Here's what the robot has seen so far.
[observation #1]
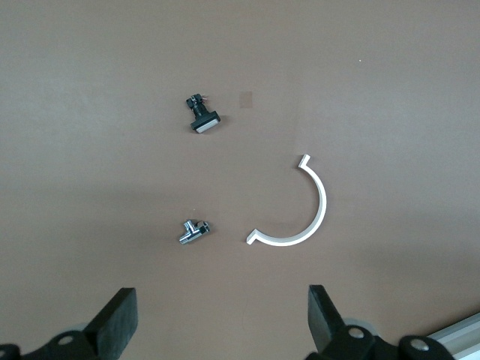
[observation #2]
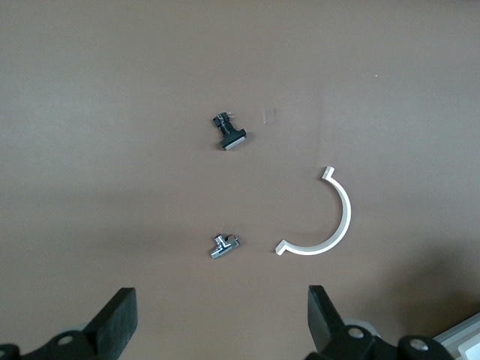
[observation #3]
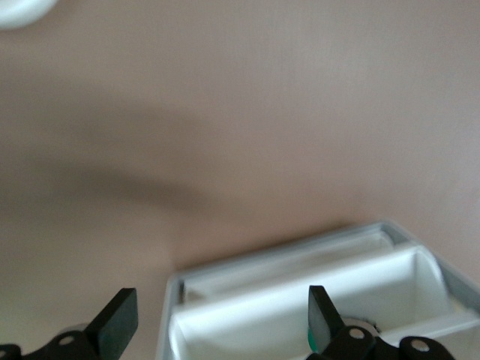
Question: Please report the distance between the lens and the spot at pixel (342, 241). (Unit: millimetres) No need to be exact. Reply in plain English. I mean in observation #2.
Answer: It's roughly 577 mm from the lens.

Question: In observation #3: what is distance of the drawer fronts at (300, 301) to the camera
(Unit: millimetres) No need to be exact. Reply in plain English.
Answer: Its depth is about 285 mm.

